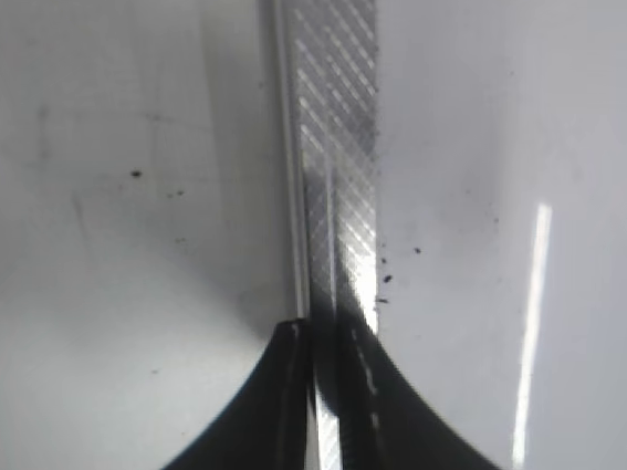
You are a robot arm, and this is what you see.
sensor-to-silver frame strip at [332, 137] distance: 10.0 centimetres
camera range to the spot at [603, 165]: 11.8 centimetres
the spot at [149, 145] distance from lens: 10.1 centimetres
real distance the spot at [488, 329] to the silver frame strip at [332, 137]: 6.2 centimetres
